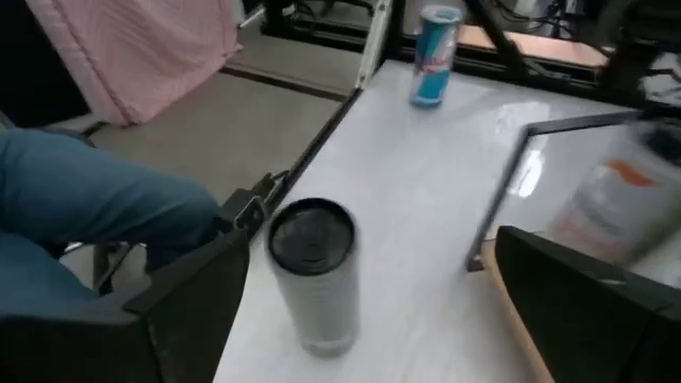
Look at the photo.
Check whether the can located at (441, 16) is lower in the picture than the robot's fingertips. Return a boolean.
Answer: false
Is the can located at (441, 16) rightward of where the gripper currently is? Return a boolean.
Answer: true
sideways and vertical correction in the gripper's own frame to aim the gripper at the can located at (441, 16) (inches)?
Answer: right 4.7 inches, up 4.3 inches
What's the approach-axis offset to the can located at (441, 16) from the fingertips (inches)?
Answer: 15.4 inches
